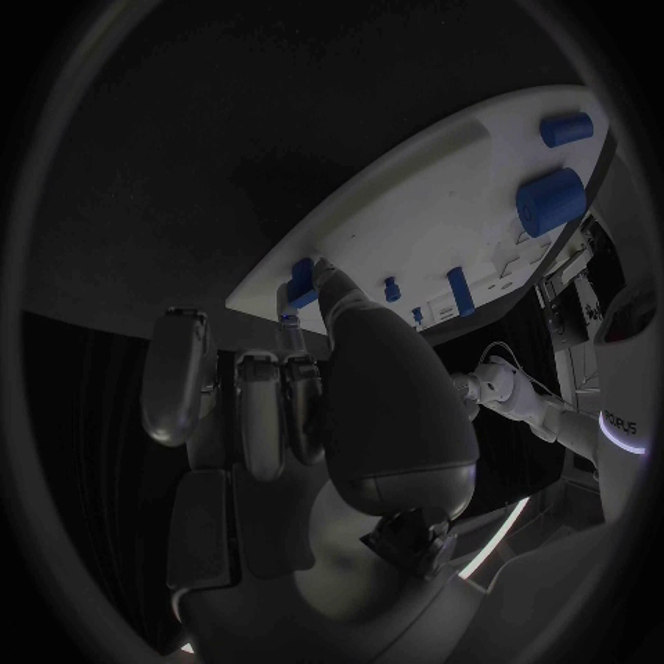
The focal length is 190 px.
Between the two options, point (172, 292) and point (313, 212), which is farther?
point (172, 292)

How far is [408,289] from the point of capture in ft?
0.590

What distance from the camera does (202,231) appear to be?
3.96 inches

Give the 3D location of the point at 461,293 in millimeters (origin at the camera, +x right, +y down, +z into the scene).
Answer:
(127, -28, 148)

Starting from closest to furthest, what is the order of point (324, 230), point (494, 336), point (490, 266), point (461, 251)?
1. point (324, 230)
2. point (461, 251)
3. point (490, 266)
4. point (494, 336)

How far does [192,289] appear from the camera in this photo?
146mm

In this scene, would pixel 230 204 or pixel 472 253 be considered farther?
pixel 472 253

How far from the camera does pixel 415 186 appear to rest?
0.257ft

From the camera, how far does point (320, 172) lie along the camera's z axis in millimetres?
89

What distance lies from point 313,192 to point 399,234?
58 mm

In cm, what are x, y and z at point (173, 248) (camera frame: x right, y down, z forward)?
(-11.2, -4.8, 10.2)

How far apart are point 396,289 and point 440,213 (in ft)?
0.210

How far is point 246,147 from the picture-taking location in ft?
0.225

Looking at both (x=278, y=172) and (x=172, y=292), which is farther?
(x=172, y=292)

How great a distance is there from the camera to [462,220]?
0.100 meters

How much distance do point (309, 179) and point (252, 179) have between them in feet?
0.104

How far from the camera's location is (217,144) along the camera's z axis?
62 millimetres

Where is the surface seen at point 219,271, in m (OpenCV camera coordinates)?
(-0.091, -0.040, 0.137)

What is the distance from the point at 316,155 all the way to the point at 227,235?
0.073 meters

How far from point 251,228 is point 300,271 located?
0.045 m

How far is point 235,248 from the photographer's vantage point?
122 mm

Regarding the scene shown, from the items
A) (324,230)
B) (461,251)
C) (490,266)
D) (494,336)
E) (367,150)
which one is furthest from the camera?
(494,336)

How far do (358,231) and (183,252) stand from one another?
4.96 inches
